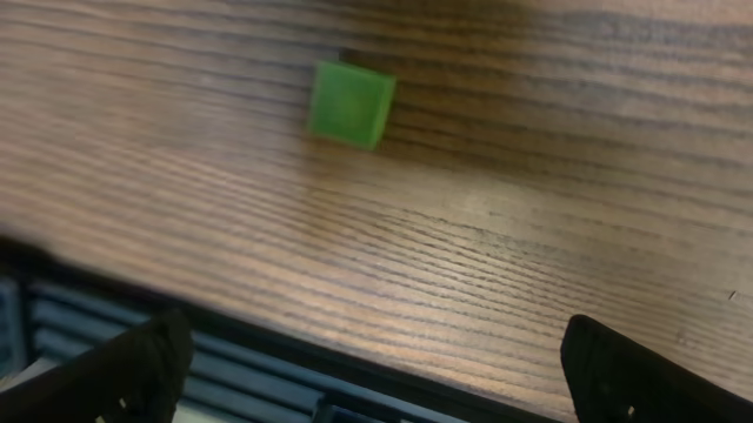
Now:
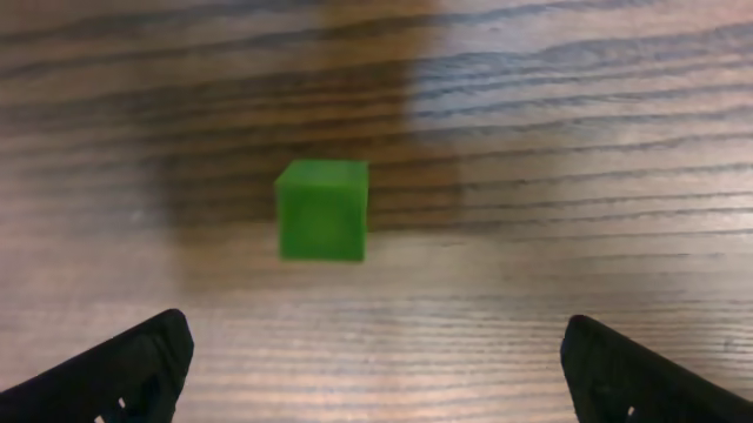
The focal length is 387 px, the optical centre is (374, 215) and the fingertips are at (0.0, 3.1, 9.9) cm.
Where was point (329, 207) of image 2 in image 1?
[355, 93]
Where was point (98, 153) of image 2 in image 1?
[190, 21]
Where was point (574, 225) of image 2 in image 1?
[562, 180]
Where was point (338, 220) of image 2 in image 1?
[360, 102]
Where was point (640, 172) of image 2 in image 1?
[631, 145]
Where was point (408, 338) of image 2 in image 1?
[395, 248]
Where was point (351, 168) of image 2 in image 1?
[382, 74]
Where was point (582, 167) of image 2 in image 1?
[580, 128]
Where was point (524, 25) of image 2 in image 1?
out of view
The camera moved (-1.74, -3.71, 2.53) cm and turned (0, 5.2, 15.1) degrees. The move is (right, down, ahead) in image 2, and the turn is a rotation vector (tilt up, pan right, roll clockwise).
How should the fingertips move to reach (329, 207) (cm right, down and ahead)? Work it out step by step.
Same point in image 1: (355, 93)
Lens distortion: small
Corrected for the turn = (355, 93) rotated by (0, -5.2, -15.1) degrees = (288, 105)
Shift in y = 105 - 207 = -102 px
Pixels from centre = 105 - 215 = -110 px
Depth = (focal length * move down - pixels from centre * move ahead) / shift = (387 * (-3.71) - (-110) * 2.53) / (-102) = (-1435.77 - (-278.3)) / (-102) = -1157.47 / (-102) = 11.3 cm
Right of the camera = (x - centre x) * depth / focal length = (329 - 374) * 11.3 / 387 = -1.3 cm
Down from the camera = (y - centre y) * depth / focal length = (207 - 215) * 11.3 / 387 = -0.2 cm
From the fingertips = (right, down, depth) - fingertips = (-1.3, -0.2, 11.3) - (0.0, 3.1, 9.9) = (-1.3, -3.3, 1.4) cm
Would the fingertips close on that exact spot? no
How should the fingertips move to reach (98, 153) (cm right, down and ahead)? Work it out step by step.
Same point in image 1: (190, 21)
Lens distortion: small
Corrected for the turn = (190, 21) rotated by (0, -5.2, -15.1) degrees = (97, 73)
Shift in y = 73 - 153 = -80 px
Pixels from centre = 73 - 215 = -142 px
Depth = (focal length * move down - pixels from centre * move ahead) / shift = (387 * (-3.71) - (-142) * 2.53) / (-80) = (-1435.77 - (-359.26)) / (-80) = -1076.51 / (-80) = 13.5 cm
Right of the camera: about -9.8 cm
Down from the camera: about -2.2 cm
From the fingertips = (right, down, depth) - fingertips = (-9.8, -2.2, 13.5) - (0.0, 3.1, 9.9) = (-9.8, -5.3, 3.6) cm
Would the fingertips close on that exact spot? no
